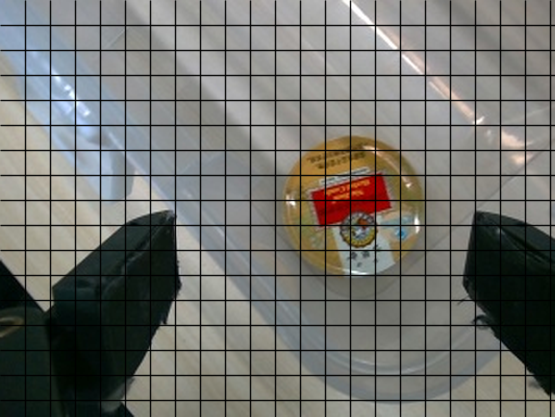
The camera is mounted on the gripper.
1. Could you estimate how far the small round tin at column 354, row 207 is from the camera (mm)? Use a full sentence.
The small round tin at column 354, row 207 has a depth from the camera of 183 millimetres.
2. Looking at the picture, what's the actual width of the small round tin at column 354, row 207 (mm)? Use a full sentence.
The small round tin at column 354, row 207 measures 66 millimetres across.
